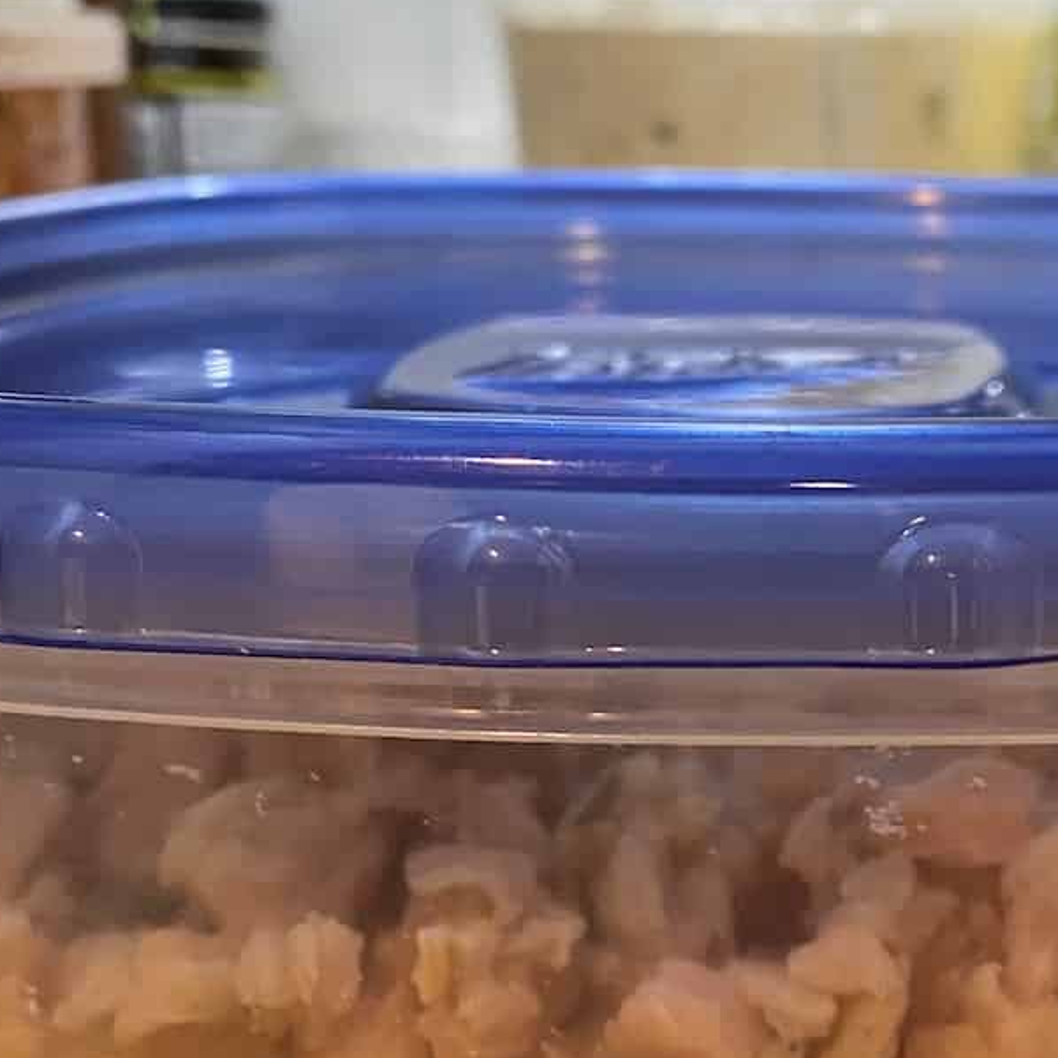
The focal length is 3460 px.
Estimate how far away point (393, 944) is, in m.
0.443
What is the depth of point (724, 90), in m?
0.650
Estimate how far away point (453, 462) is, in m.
0.424
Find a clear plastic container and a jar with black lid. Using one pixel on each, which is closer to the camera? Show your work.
Clear plastic container: pixel (786, 66), depth ≈ 64.6 cm
Jar with black lid: pixel (206, 83), depth ≈ 73.7 cm
Compare the depths: 64.6 < 73.7
Answer: clear plastic container
